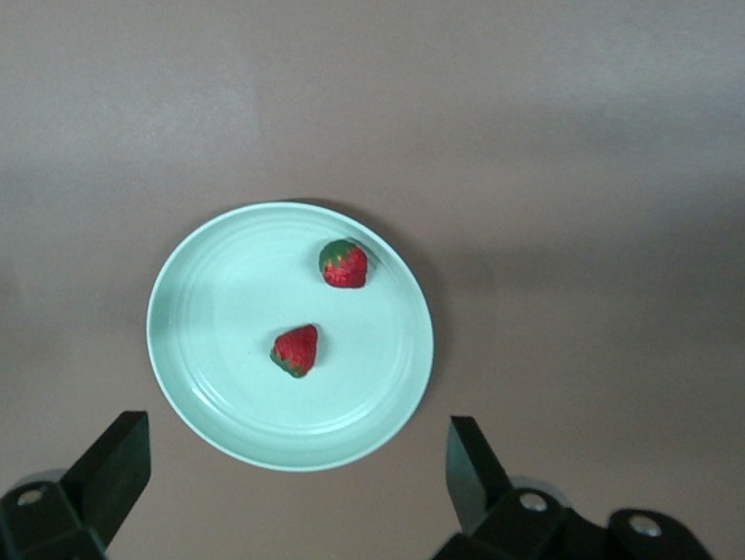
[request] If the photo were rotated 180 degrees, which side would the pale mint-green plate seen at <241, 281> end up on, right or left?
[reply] right
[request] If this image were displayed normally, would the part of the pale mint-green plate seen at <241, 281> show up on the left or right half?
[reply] left
